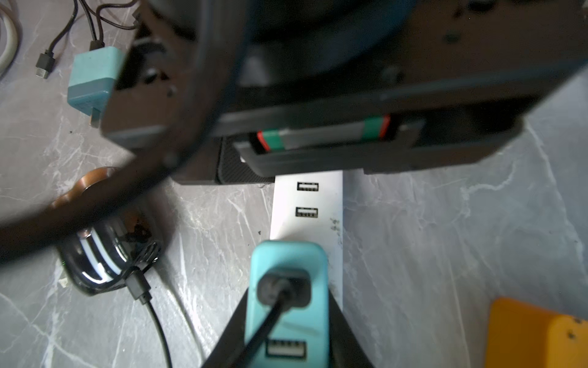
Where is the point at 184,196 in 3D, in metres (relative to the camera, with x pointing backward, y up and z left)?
(-0.156, -0.012, 0.078)

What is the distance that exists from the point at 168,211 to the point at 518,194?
0.236m

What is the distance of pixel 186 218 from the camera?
0.151m

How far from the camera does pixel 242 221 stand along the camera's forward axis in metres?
0.145

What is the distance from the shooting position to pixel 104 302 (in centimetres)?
14.2

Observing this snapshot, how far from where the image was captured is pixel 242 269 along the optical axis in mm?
137

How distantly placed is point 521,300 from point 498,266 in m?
0.018

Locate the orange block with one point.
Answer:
[534,334]

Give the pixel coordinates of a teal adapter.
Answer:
(286, 261)

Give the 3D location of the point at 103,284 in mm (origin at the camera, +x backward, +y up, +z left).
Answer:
(-119, -56, 106)

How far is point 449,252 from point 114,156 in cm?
25.7

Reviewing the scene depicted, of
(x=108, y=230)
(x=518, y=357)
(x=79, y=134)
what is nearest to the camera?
(x=518, y=357)

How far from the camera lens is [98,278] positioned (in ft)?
0.388

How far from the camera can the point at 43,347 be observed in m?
0.139

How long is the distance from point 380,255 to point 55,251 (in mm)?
237

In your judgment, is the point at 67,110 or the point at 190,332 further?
the point at 67,110

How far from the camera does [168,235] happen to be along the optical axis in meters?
0.149

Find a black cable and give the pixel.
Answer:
(159, 325)

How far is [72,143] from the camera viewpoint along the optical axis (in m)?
0.182
